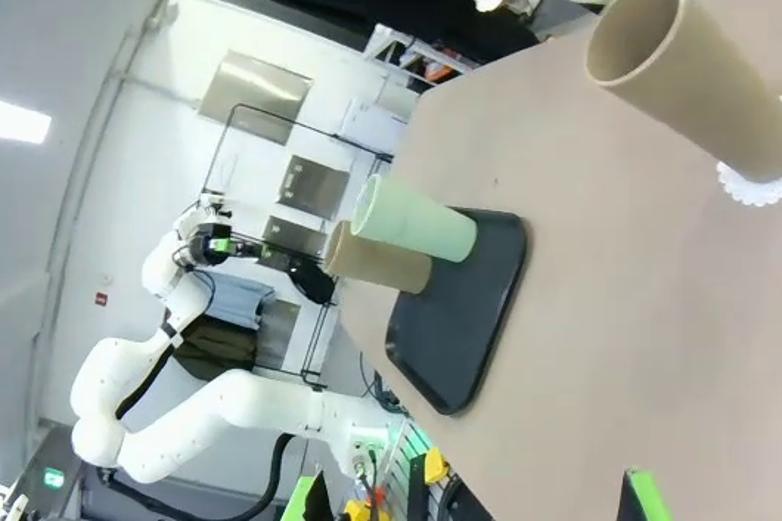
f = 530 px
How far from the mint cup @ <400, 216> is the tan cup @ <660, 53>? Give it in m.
Estimated: 0.456 meters.

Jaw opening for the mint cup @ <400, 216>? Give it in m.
0.075 meters or so.

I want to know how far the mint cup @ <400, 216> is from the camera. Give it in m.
Estimated at 0.662 meters.

